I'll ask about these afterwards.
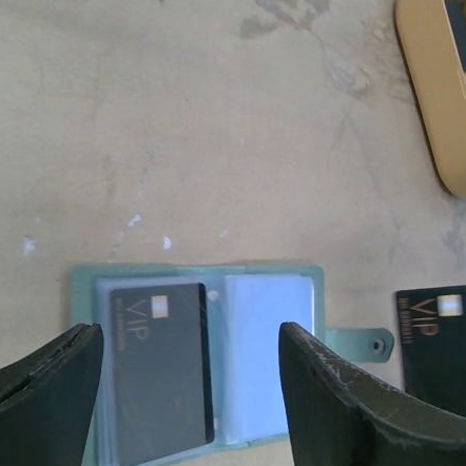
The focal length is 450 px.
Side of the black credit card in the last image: left.
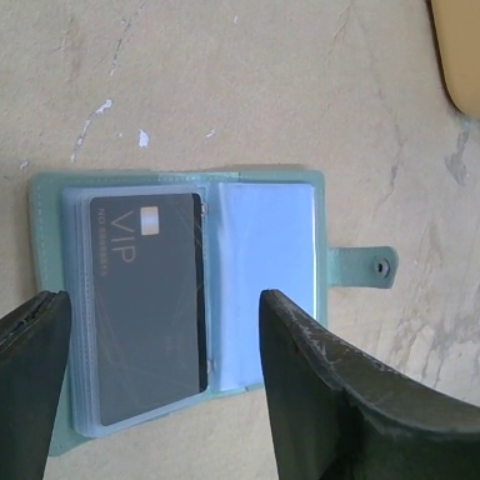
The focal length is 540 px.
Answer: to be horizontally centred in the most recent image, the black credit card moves right.
